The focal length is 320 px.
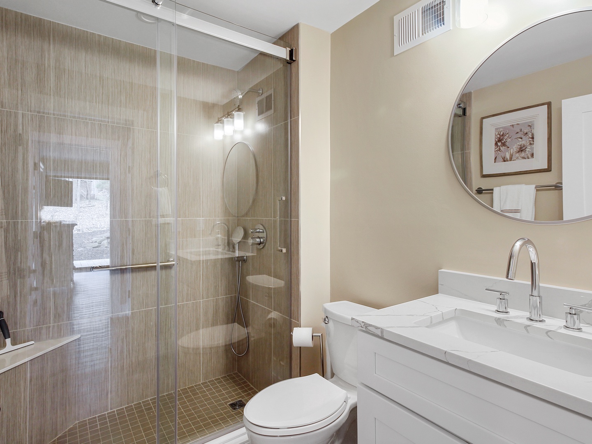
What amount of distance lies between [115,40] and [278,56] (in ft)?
3.08

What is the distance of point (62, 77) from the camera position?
1.35m

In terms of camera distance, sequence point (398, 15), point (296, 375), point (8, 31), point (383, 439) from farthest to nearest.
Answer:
point (296, 375), point (398, 15), point (8, 31), point (383, 439)

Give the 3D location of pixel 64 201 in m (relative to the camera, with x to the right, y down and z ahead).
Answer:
(-1.02, -0.09, 1.38)

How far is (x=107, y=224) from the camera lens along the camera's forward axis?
1.46 m

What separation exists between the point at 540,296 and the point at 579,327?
130 millimetres

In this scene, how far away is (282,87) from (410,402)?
6.00ft

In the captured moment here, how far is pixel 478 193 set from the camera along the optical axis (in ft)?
4.51

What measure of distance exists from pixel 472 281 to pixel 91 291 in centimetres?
170

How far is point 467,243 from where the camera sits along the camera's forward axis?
142cm

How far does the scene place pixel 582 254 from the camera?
1.12m

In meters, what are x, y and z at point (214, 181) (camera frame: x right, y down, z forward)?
(-0.45, -0.22, 1.74)

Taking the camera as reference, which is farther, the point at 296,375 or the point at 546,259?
the point at 296,375

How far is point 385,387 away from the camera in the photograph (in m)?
1.03

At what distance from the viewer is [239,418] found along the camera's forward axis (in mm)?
1792

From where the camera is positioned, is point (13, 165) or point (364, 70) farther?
point (364, 70)

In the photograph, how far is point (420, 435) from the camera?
3.03ft

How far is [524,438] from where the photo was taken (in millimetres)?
732

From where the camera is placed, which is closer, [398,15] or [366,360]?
[366,360]

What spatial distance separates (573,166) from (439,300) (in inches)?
26.7

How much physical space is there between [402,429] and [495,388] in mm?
337

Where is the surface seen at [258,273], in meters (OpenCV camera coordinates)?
(-0.23, 0.32, 1.95)

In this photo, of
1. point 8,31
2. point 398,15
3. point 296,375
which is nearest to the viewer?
point 8,31
